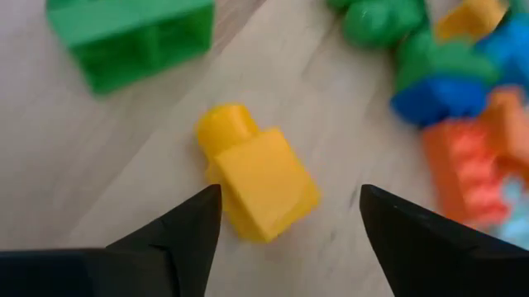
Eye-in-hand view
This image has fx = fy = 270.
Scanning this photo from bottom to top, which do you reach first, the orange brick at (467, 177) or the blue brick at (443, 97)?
the orange brick
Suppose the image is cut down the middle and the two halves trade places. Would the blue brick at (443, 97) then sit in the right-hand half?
no
